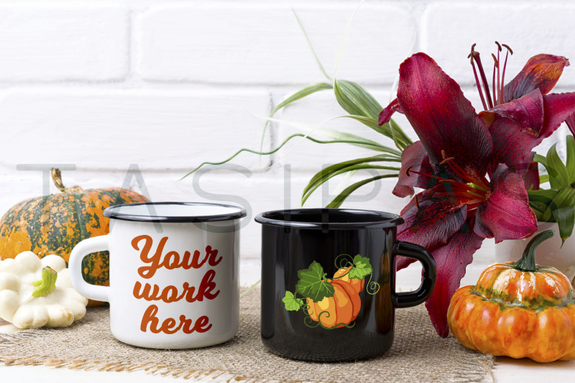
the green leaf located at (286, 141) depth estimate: 68.8 centimeters
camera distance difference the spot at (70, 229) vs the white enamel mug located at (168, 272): 11.9 centimeters
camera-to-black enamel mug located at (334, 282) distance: 49.8 centimeters
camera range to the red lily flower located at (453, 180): 55.7 centimeters
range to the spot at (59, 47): 74.8 centimeters
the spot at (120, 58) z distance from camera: 74.6 centimeters
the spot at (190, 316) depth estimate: 53.0 centimeters
